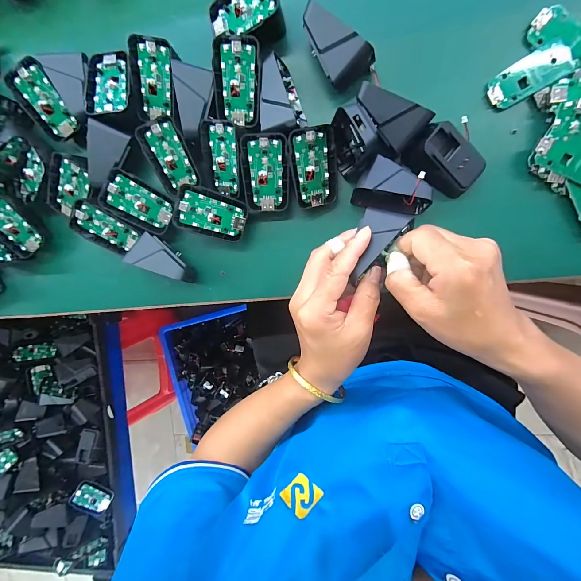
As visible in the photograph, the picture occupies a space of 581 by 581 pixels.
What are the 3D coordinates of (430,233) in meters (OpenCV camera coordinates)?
(0.102, -0.042, 0.221)

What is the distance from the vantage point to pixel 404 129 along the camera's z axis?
0.26 meters

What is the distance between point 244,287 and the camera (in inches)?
13.57

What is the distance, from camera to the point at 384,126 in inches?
10.48

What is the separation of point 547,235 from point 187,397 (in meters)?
0.99

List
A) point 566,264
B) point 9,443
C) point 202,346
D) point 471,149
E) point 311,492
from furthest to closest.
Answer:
point 202,346
point 9,443
point 566,264
point 471,149
point 311,492

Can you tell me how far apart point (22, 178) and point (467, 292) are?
456 millimetres

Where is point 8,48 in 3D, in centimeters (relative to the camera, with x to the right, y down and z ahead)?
(-32.4, -27.8, 34.8)

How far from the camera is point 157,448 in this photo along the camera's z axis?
109.0 centimetres

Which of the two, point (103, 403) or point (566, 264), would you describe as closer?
point (566, 264)

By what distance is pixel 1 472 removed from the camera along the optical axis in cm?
54.7

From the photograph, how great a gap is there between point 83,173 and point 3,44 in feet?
0.65

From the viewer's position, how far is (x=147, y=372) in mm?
1154

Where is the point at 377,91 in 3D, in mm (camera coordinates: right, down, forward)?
(75, -171, 260)

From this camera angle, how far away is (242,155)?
0.938ft

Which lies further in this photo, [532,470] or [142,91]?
[142,91]

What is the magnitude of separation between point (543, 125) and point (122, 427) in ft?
2.73

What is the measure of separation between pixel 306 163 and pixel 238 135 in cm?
6.6

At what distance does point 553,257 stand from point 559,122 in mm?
122

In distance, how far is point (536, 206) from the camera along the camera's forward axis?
29.4 centimetres

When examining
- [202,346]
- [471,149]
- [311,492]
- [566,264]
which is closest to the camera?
[311,492]

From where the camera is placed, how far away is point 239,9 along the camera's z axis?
0.28m
